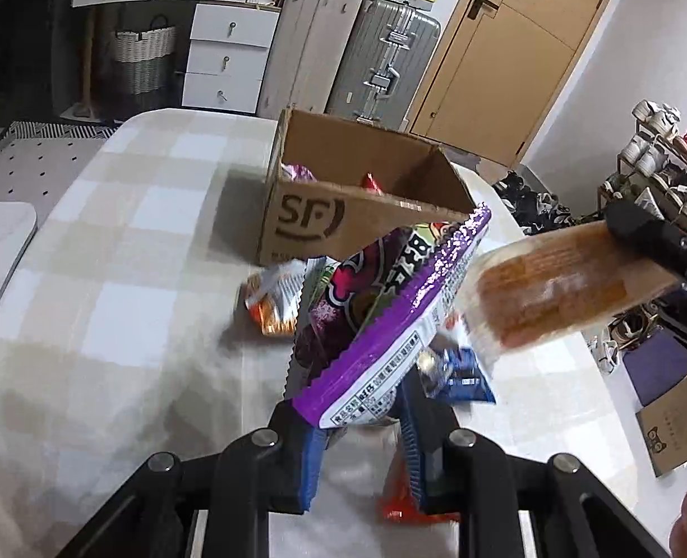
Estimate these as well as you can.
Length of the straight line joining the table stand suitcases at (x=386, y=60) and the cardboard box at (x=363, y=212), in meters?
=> Just about 1.438 meters.
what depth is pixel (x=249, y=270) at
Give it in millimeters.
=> 315 millimeters, roughly.
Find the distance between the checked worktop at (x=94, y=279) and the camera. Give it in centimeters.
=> About 25.0 centimeters from the camera.
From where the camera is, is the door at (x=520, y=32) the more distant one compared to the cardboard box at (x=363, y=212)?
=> Yes
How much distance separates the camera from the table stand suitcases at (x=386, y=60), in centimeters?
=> 134.4 centimeters from the camera.
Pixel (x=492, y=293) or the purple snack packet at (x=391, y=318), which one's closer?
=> The purple snack packet at (x=391, y=318), by the look of it.
